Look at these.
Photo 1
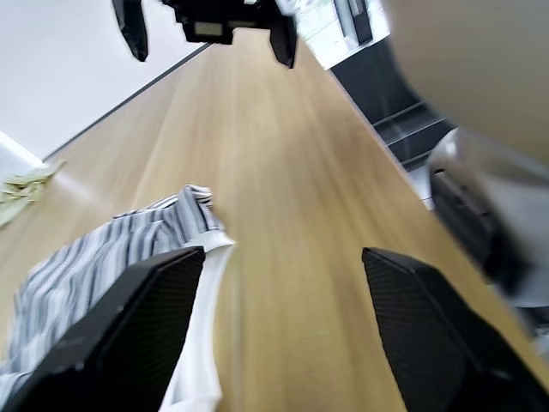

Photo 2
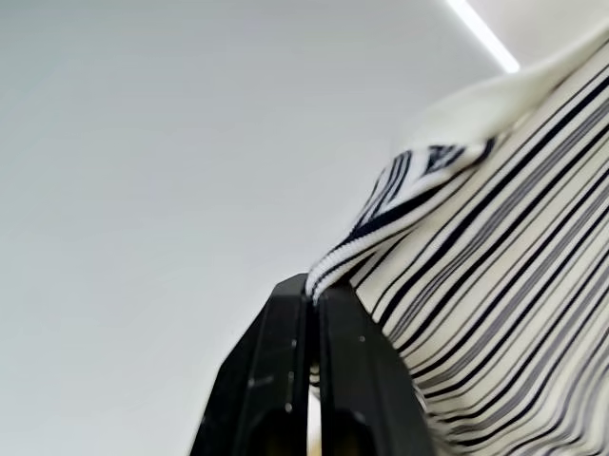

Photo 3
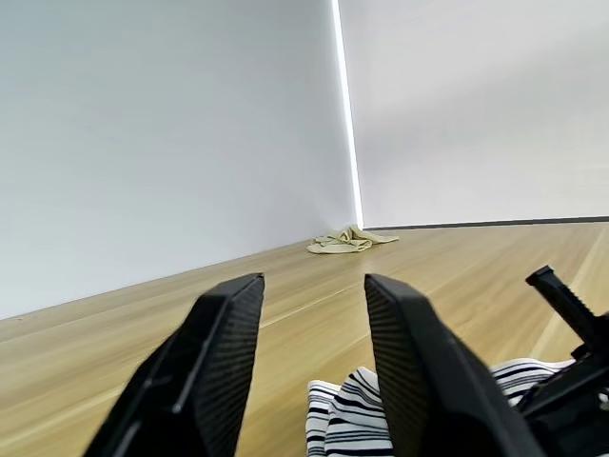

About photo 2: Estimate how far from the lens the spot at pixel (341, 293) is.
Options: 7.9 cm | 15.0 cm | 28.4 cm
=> 7.9 cm
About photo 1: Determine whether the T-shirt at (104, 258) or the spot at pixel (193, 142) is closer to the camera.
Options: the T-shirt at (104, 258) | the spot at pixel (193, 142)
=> the T-shirt at (104, 258)
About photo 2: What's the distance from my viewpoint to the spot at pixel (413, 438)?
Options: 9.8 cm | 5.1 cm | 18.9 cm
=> 5.1 cm
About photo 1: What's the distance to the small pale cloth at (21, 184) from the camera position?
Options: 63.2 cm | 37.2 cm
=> 63.2 cm
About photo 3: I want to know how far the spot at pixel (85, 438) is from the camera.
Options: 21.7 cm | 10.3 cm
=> 21.7 cm
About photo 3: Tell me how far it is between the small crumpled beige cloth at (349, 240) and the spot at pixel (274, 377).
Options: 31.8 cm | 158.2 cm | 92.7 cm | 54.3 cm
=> 54.3 cm
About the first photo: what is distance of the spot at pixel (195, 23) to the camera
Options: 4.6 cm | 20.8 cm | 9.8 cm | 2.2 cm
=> 20.8 cm
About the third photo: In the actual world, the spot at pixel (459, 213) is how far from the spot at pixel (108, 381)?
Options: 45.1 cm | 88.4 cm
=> 88.4 cm
